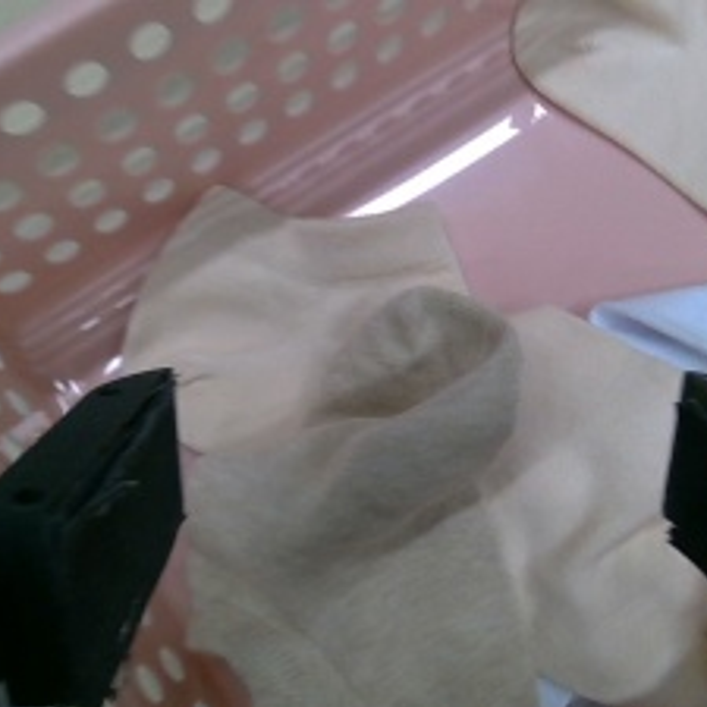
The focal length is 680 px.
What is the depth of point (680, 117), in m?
0.205
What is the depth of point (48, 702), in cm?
6.8
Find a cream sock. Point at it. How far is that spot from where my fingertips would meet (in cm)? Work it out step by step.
Where the fingertips would meet: at (422, 422), depth: about 11.4 cm
Cream sock: at (356, 608), depth: about 15.8 cm
Forward = object depth - fingertip depth = 15.8 - 11.4 = 4.4 cm
Right of the fingertips: about -1.1 cm
Down from the fingertips: about 4.6 cm
Straight-line distance = sqrt(forward^2 + right^2 + down^2) = sqrt(4.4^2 + (-1.1)^2 + 4.6^2) = 6.5 cm
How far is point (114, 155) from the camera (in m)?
0.161
